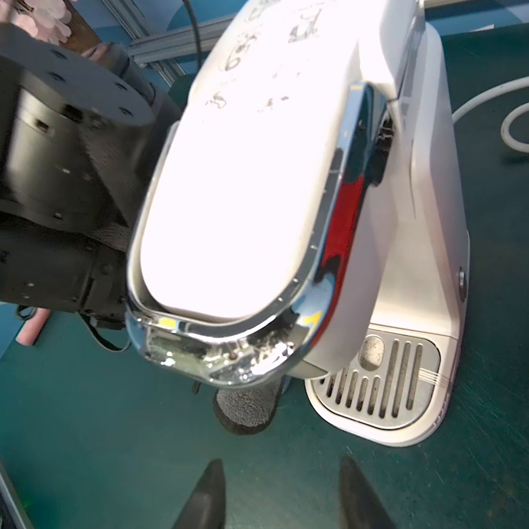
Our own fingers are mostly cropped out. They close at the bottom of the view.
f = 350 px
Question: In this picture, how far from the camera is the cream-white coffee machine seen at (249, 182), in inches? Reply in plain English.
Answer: Somewhere near 5.0 inches.

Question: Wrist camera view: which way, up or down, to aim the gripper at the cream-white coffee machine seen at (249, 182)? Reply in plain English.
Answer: Shift up.

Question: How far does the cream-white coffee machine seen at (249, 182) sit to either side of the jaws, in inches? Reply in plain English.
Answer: Looks like 0.4 inches to the left.

